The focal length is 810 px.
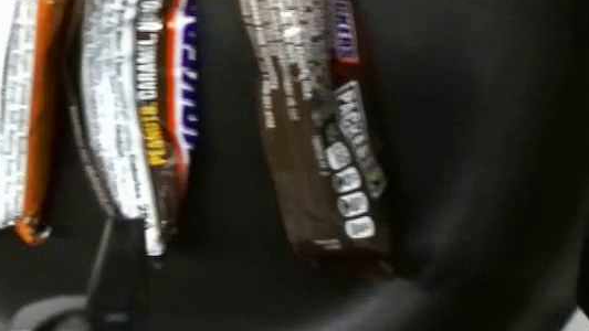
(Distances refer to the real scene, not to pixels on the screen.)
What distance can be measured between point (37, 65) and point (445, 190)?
5.44 inches

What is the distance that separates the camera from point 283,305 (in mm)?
290

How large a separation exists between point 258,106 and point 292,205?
36 mm

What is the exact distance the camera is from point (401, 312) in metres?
0.28

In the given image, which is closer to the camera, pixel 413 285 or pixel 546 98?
pixel 546 98

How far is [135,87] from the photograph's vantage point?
0.25 meters

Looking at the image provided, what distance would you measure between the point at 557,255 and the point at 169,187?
114mm

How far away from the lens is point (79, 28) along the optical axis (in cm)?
23.4

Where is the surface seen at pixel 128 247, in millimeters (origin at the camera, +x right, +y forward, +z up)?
(-30, 142, -15)

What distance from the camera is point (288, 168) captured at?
24.6 centimetres

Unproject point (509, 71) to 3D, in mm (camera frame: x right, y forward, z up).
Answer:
(66, 259, 30)

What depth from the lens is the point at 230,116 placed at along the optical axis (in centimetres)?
26.7

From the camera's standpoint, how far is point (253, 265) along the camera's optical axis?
286mm

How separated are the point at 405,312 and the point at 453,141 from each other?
0.199 ft

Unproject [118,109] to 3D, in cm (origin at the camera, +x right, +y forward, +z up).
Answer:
(-5.4, 24.4, 1.7)

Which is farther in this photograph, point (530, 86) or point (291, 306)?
point (291, 306)

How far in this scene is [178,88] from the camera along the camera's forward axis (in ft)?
0.82

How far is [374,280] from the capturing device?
0.930 feet

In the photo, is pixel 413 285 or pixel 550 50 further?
pixel 413 285

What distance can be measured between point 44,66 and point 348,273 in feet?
0.39

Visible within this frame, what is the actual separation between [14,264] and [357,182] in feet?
0.42
